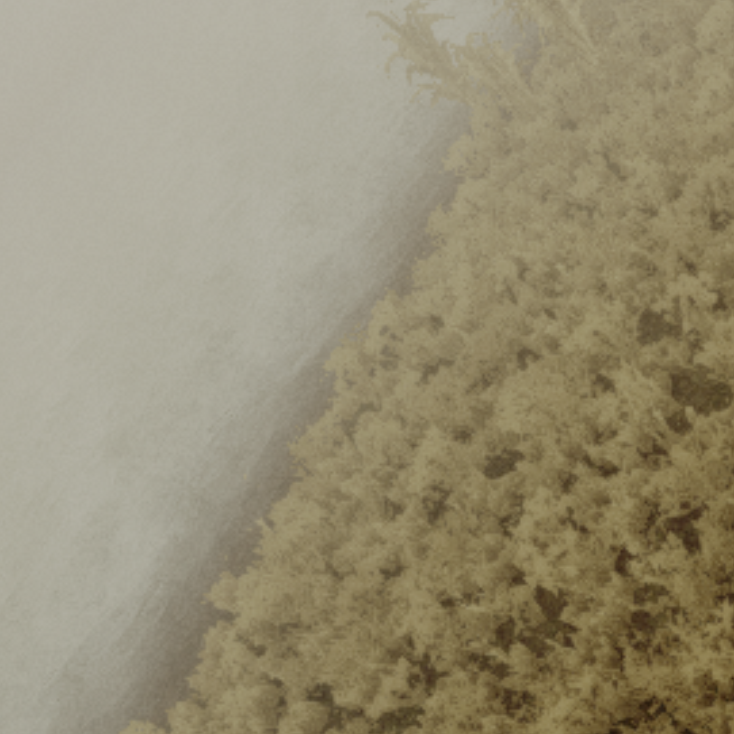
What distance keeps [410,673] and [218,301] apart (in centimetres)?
1005

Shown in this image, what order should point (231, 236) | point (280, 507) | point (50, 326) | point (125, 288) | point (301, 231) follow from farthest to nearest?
point (50, 326) > point (125, 288) > point (231, 236) > point (301, 231) > point (280, 507)

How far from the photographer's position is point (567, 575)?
6395mm

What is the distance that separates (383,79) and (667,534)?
12.4m

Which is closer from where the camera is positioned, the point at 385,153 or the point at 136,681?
the point at 136,681

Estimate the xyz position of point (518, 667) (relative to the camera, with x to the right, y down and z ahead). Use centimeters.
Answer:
(118, 225, 649)

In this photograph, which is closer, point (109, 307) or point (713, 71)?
point (713, 71)

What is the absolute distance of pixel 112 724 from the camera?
36.3 feet

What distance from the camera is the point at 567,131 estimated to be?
9677 millimetres

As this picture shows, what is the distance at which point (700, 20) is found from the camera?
29.9 ft

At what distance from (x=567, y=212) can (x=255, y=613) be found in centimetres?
534

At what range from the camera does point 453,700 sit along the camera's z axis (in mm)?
6492

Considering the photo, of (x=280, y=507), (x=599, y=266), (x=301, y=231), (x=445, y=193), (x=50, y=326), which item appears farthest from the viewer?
(x=50, y=326)

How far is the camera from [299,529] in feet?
30.7

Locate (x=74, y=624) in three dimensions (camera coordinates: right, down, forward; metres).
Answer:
(-3.92, 3.59, 13.49)

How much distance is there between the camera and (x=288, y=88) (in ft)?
68.4

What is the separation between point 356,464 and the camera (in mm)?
9871

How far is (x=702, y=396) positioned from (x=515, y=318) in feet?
7.86

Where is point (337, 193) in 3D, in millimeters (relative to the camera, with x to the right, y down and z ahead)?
(-388, -2983, 15110)

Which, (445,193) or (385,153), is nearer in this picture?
(445,193)

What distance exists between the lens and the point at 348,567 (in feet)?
28.6
